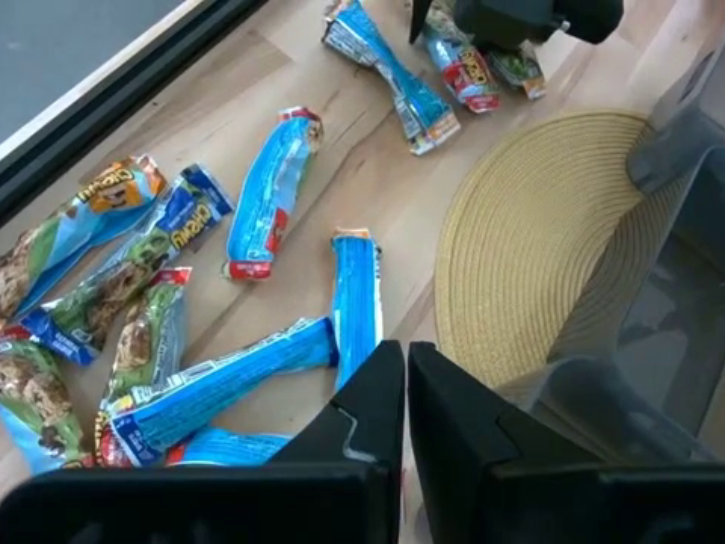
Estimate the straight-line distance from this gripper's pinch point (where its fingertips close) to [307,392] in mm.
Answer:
201

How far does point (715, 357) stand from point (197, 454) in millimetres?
375

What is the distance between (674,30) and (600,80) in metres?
0.12

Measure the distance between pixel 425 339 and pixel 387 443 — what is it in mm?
267

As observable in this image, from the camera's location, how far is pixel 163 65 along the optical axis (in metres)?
0.33

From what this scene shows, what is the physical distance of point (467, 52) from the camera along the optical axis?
377 millimetres

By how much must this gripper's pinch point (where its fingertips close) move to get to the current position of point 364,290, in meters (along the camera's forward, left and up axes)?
(0.189, 0.008, 0.008)

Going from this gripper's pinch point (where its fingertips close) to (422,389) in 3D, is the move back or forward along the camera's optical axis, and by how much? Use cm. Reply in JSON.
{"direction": "back", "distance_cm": 2.3}

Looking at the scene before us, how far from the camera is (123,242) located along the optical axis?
0.30m

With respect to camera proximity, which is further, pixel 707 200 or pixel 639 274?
pixel 707 200

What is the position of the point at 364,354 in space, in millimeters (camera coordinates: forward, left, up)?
(286, -1, -48)

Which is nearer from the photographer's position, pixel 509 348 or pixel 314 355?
pixel 314 355

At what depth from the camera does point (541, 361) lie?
0.34 meters

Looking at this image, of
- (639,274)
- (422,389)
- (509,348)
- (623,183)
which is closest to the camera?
(422,389)

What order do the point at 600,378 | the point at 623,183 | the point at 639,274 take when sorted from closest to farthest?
1. the point at 600,378
2. the point at 639,274
3. the point at 623,183

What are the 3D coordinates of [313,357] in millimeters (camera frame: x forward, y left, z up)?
(288, 29, -50)

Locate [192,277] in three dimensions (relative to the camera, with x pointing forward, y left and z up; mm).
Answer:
(305, 106, -3)

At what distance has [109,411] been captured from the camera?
9.76 inches

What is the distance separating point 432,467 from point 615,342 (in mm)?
219

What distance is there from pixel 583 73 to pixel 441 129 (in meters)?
0.17

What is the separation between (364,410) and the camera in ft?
0.23

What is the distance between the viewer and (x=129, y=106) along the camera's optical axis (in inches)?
12.86

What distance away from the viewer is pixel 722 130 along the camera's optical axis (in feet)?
1.44

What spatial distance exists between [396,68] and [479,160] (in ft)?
0.30

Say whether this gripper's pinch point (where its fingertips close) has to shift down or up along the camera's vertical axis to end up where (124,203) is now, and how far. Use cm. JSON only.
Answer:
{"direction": "up", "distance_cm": 6.1}

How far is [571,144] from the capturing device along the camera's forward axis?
0.40m

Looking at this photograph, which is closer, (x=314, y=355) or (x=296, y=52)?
(x=314, y=355)
